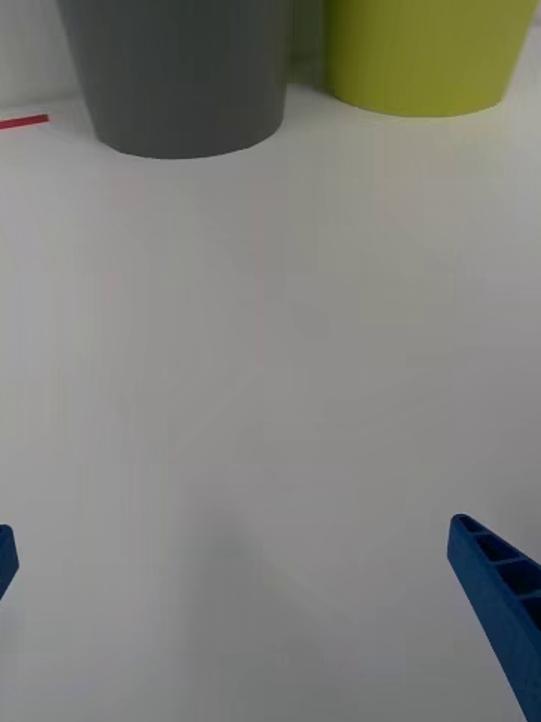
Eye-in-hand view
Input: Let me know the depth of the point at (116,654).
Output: 172 millimetres
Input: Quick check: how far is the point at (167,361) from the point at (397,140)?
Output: 282 millimetres
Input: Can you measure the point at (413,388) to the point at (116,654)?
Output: 156 millimetres
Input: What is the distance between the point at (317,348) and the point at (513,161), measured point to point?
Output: 244 millimetres
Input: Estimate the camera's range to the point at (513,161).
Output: 416 millimetres
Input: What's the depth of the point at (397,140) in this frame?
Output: 445 millimetres
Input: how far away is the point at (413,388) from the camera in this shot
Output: 254 millimetres
